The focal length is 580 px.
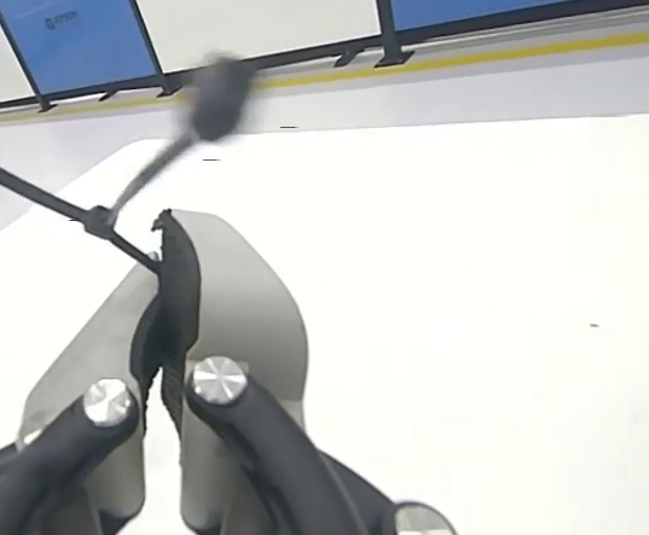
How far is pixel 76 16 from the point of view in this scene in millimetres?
2974

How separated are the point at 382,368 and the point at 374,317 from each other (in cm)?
4.0

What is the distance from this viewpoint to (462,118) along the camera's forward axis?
76.09 inches

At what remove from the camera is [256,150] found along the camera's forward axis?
562mm

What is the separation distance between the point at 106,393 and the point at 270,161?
468 millimetres

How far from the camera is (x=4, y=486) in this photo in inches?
2.58

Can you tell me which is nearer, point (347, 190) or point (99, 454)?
point (99, 454)

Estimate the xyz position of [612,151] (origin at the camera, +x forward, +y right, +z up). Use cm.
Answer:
(41.9, 17.7, 7.6)

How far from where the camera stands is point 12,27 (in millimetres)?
3193

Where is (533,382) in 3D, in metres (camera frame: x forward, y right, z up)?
(0.282, 0.089, -0.051)

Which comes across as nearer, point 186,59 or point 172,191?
point 172,191

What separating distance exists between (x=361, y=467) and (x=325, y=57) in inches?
103.28

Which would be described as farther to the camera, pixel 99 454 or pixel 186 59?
pixel 186 59

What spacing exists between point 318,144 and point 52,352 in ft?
1.022

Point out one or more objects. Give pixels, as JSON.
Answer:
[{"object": "black zip tie", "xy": [19, 187]}]

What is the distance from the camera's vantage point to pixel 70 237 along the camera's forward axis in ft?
1.611

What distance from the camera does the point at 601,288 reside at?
32.1 cm

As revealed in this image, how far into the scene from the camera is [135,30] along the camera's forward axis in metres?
2.901
